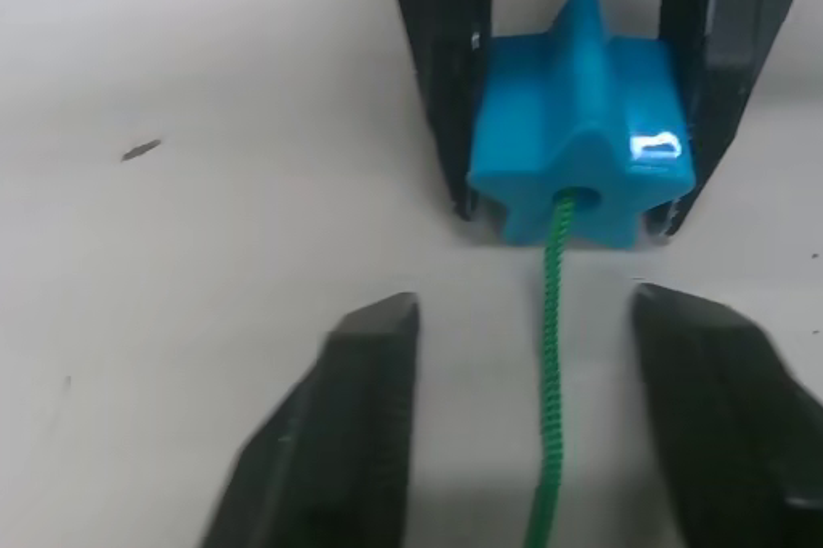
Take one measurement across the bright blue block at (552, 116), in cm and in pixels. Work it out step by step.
Actual span ≈ 3.0 cm
Endpoints: (480, 114), (684, 120)
Span in the image = √((684 - 480)² + (120 - 114)²) = 204 px
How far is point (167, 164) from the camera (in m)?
0.121
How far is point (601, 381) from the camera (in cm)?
9.5
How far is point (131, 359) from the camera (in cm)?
10.1
